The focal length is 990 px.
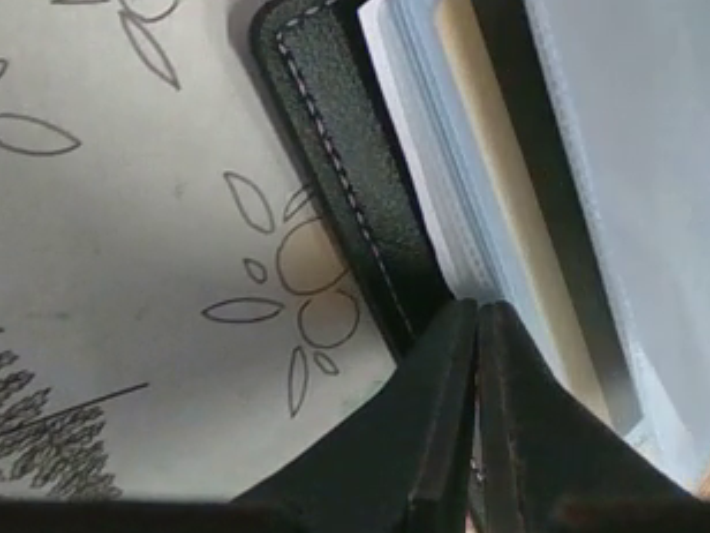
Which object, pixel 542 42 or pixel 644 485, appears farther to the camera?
pixel 542 42

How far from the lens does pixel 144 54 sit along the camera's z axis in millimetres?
119

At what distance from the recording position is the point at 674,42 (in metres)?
0.153

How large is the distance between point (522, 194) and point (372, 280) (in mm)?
25

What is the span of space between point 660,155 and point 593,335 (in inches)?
1.24

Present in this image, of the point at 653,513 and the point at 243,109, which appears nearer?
the point at 653,513

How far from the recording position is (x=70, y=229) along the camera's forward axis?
0.394ft

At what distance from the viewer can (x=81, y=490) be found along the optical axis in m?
0.130

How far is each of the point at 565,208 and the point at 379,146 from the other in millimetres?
33

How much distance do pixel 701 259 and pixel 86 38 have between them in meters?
0.109

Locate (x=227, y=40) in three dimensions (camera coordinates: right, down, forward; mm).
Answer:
(-15, -28, 124)

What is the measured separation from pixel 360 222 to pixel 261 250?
0.54 inches

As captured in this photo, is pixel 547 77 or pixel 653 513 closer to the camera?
pixel 653 513

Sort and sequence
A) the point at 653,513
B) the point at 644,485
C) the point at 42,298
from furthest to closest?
1. the point at 42,298
2. the point at 644,485
3. the point at 653,513

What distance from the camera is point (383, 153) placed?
134mm

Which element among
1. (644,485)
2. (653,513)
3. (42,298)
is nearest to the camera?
(653,513)

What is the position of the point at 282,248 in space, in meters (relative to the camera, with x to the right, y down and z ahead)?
(-0.009, -0.003, 0.136)

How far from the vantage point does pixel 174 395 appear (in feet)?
0.437

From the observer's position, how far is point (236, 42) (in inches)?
4.91

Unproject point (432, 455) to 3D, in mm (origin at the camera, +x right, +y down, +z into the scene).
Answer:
(7, 16, 88)

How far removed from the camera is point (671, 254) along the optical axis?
0.165 m

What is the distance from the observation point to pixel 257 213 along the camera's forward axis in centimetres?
13.3

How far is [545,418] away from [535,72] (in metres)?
0.061
